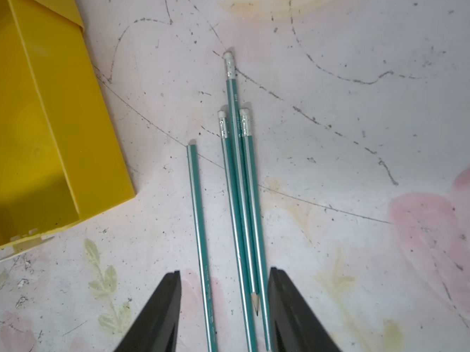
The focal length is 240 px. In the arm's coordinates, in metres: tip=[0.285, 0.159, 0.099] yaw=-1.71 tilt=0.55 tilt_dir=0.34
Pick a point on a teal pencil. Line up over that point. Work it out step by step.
Teal pencil: at (193, 170)
Spot straight below the gripper: (253, 225)
Gap right in the picture ≈ -0.048 m
Gap up in the picture ≈ 0.038 m
Picture right, in the arm's axes = (cos(yaw), sin(yaw)) = (cos(-1.71), sin(-1.71)) = (-0.139, -0.990)
Picture up, in the arm's axes = (-sin(yaw), cos(yaw)) = (0.990, -0.139)
Move = gap right × picture right + gap up × picture up = -0.048 × (-0.139, -0.990) + 0.038 × (0.990, -0.139) = (0.044, 0.042) m
Target = tip + move = (0.285, 0.159) + (0.044, 0.042) = (0.329, 0.201) m
Length of the move = √(0.044² + 0.042²) = 0.061 m
Lined up to begin with (within 0.02 m)? 0.061 ≥ 0.02, so no
